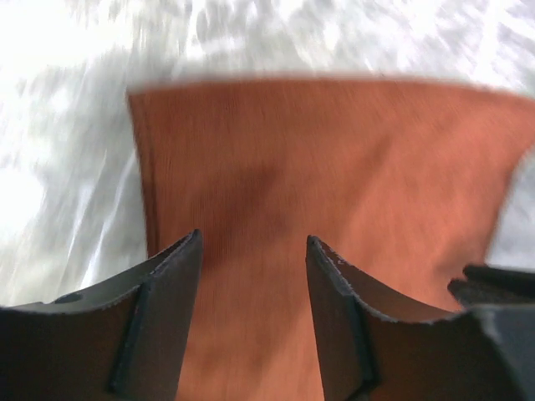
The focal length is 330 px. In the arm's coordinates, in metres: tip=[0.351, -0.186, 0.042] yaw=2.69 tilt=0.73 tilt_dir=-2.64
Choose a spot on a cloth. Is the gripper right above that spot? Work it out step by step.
Cloth: pixel (393, 170)
Spot straight below the gripper: (231, 222)
Offset right in the image ~ 0.110 m
Offset up in the image ~ 0.018 m
Image right, in the arm's axes = (cos(yaw), sin(yaw)) = (cos(2.69), sin(2.69)) = (-0.900, 0.436)
Image up, in the arm's axes = (-sin(yaw), cos(yaw)) = (-0.436, -0.900)
Move = offset right * image right + offset up * image up = 0.110 * (-0.900, 0.436) + 0.018 * (-0.436, -0.900) = (-0.107, 0.032) m
Goal = tip + move = (0.351, -0.186) + (-0.107, 0.032) = (0.244, -0.154) m
Distance to move = sqrt((-0.107)**2 + 0.032**2) = 0.112 m
Lined up (within 0.02 m)? 0.112 >= 0.02, so no
